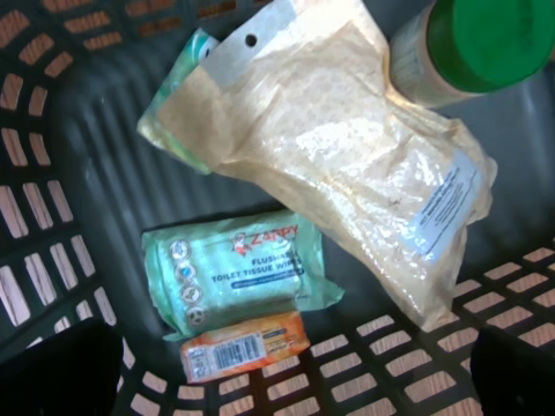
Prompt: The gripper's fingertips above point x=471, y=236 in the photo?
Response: No.

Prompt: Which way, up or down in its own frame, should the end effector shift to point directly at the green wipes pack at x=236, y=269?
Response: It's down in the gripper's frame.

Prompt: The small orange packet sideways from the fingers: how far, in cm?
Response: That's 2.9 cm left.

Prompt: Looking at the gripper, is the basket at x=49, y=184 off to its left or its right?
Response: I'm going with left.

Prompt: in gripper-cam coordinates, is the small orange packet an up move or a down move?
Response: Shift down.

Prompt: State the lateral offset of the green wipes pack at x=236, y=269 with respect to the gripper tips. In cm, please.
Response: 3.7 cm left or so.

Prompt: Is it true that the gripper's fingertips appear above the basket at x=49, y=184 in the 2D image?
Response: No.

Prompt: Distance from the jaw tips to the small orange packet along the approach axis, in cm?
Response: Approximately 9.5 cm.

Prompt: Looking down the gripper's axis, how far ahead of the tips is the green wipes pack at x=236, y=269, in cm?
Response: About 13.7 cm along the axis.

